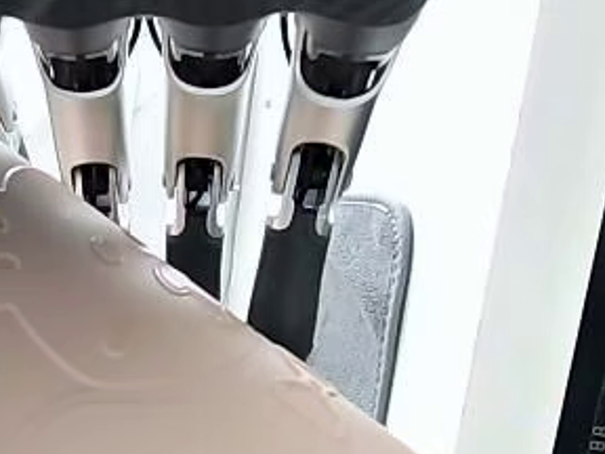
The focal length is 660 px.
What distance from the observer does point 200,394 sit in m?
0.091

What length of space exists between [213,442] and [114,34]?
2.44 inches

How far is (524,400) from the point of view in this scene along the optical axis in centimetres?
31.2

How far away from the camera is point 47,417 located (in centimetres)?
7.7

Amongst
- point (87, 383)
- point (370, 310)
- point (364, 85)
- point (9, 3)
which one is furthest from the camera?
point (370, 310)

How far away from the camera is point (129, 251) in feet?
0.309

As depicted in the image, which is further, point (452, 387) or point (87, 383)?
point (452, 387)

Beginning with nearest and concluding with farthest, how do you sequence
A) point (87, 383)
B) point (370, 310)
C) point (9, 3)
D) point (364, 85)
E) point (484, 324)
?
point (9, 3), point (87, 383), point (364, 85), point (484, 324), point (370, 310)

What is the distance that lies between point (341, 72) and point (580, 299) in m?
0.236

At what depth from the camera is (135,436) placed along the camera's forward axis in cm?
8.3

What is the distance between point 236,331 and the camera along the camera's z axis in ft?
0.325

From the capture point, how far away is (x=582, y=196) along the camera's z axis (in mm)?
312

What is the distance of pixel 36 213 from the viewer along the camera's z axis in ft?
0.286

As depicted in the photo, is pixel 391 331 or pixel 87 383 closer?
pixel 87 383

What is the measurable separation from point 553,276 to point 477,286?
1.21 inches

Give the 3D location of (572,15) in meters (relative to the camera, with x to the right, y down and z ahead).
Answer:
(0.102, -0.081, 0.308)

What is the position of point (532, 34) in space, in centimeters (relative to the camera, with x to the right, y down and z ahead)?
(8.8, -7.5, 30.7)

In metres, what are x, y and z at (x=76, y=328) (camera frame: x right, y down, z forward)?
(-0.030, 0.013, 0.084)

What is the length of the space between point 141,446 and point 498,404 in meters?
0.253

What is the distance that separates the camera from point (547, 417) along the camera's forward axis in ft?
1.038

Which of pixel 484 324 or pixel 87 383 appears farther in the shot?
pixel 484 324

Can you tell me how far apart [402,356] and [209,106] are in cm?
25.4
